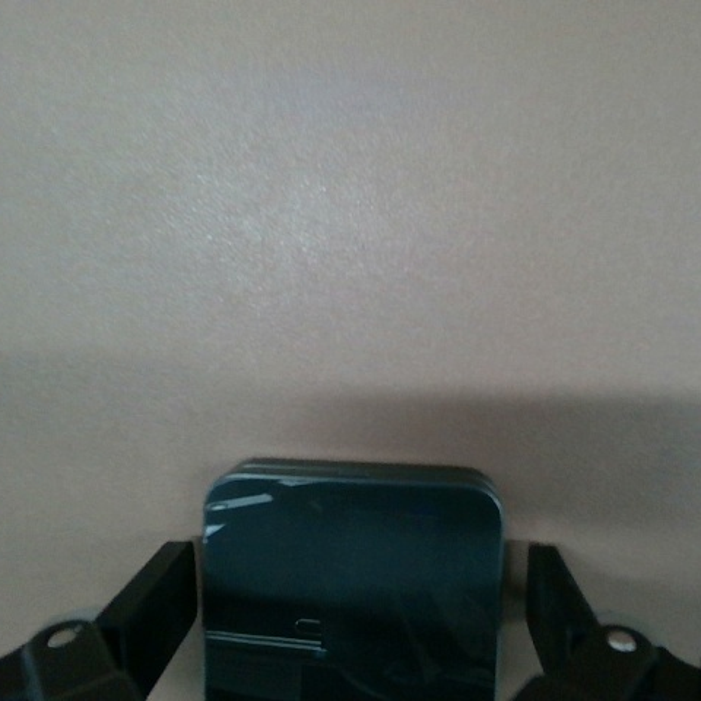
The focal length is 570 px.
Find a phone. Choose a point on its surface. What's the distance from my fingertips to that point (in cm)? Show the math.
Where the fingertips would meet: at (366, 558), depth ≈ 16.4 cm
Phone: at (352, 576), depth ≈ 13.9 cm
Forward = object depth − fingertip depth = 13.9 − 16.4 = -2.5 cm
Right of the fingertips ≈ -0.2 cm
Down from the fingertips ≈ -0.5 cm
Total distance = √(forward² + right² + down²) = √((-2.5)² + (-0.2)² + (-0.5)²) = 2.6 cm
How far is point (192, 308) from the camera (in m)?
0.149
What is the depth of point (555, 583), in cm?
12.7
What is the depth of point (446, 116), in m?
0.143
